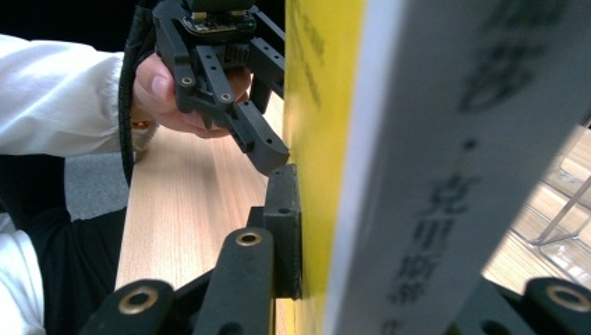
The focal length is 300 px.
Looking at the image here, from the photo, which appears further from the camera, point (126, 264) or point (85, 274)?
point (85, 274)

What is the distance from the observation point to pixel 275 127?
0.38 meters

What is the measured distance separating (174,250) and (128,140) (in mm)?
116

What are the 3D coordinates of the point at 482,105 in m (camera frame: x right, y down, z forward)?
(0.019, -0.006, 0.030)

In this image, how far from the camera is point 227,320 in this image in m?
0.05

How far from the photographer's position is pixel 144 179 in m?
0.29

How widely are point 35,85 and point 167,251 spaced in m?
0.18

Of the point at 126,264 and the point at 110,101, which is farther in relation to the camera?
the point at 110,101

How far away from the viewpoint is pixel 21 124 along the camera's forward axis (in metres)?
0.26

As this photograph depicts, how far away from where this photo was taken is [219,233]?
24.1cm

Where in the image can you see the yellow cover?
[321, 140]

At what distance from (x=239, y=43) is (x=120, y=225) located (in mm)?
253

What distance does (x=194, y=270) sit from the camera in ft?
0.70

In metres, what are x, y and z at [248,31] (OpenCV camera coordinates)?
(-0.030, -0.090, 0.198)

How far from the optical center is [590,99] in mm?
30

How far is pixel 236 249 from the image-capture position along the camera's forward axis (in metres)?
0.07

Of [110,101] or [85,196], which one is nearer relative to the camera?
[110,101]

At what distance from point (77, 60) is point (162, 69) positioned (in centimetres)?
12.5
